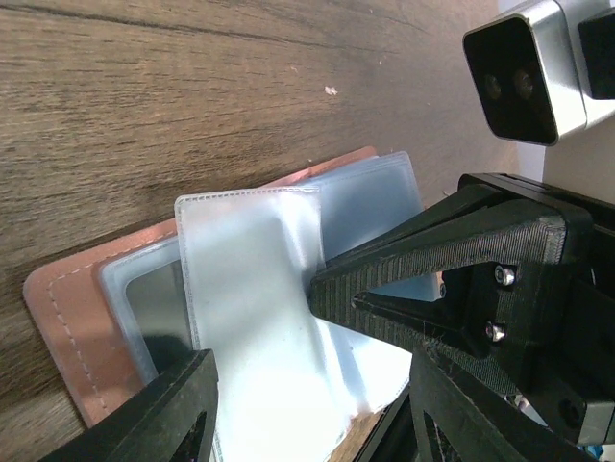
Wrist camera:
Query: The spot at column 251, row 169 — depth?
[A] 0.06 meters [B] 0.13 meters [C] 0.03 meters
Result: [B] 0.13 meters
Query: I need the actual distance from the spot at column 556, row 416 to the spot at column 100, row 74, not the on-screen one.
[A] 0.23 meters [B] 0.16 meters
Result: [B] 0.16 meters
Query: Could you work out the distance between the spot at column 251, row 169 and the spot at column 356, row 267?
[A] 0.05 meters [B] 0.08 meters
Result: [A] 0.05 meters
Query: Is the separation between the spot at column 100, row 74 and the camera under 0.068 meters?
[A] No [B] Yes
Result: [A] No
